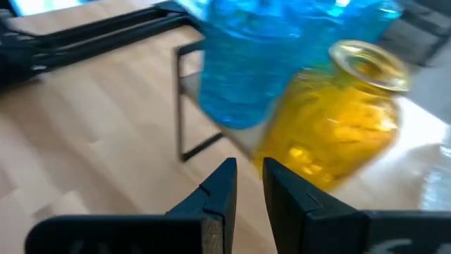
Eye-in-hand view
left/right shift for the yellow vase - 4.2 centimetres right.
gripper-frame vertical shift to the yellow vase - 1.5 centimetres up.
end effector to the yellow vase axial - 1.1 centimetres.
